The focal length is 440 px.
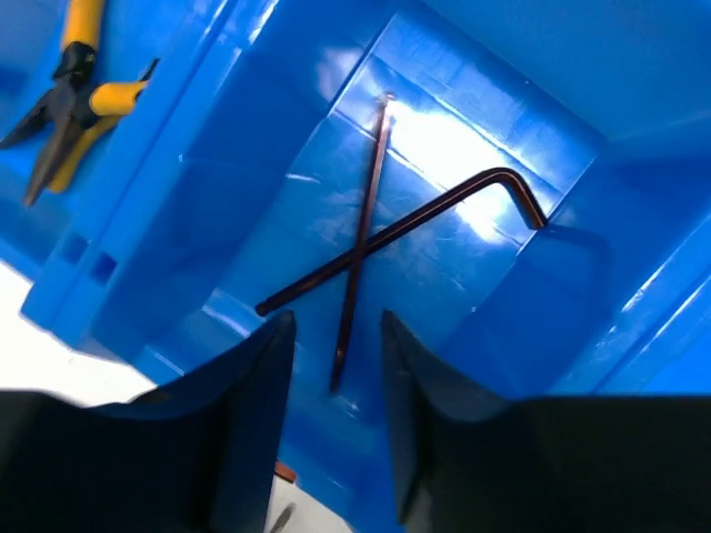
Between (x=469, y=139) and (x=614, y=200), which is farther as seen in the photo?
(x=469, y=139)

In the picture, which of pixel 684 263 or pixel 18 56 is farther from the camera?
pixel 18 56

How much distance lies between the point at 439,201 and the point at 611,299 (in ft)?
0.354

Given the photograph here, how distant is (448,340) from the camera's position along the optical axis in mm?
241

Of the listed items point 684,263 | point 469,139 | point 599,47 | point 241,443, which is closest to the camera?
point 241,443

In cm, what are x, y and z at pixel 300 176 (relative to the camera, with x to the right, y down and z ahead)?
(-3.0, -5.2, 23.2)

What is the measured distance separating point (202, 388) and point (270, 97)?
0.374ft

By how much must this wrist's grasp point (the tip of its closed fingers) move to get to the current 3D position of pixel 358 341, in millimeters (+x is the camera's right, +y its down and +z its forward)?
(8, 22, 99)

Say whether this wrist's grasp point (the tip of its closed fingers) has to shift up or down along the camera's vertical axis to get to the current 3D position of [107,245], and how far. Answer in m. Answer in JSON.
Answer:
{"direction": "up", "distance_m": 0.025}

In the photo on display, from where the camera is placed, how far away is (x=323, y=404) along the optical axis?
25.3 cm

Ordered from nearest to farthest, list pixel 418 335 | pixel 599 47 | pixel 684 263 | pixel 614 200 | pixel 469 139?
pixel 684 263
pixel 599 47
pixel 614 200
pixel 469 139
pixel 418 335

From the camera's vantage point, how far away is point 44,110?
23.2cm

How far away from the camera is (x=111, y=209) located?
0.136 metres

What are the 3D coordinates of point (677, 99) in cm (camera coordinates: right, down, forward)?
(11.1, -6.0, 14.8)

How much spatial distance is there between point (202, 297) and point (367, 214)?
0.101 meters

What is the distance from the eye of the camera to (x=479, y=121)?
0.716ft

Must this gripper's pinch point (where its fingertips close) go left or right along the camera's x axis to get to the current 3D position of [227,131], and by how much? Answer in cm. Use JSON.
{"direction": "left", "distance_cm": 3.7}

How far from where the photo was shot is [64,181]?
9.64 inches

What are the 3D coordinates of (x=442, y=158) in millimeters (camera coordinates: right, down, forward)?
(45, -59, 224)

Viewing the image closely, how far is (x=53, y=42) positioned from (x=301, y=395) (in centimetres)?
23.9

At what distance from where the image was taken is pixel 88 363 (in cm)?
27.5

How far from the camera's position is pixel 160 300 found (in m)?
0.189

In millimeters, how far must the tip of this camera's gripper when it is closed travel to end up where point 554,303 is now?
84

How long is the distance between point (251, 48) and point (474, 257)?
0.153 m

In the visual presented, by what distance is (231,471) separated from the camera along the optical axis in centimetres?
7.5

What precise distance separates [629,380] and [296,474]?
15.2 centimetres
